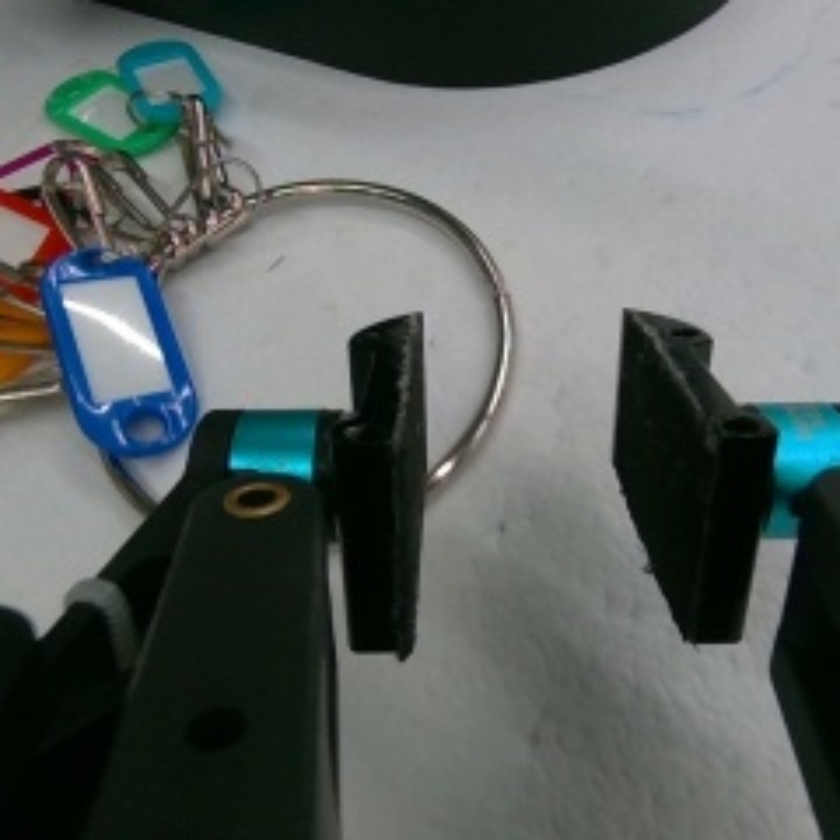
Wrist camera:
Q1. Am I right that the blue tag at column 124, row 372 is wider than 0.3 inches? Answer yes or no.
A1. Yes

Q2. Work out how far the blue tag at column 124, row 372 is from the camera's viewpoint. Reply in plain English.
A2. Looks like 5.6 inches.

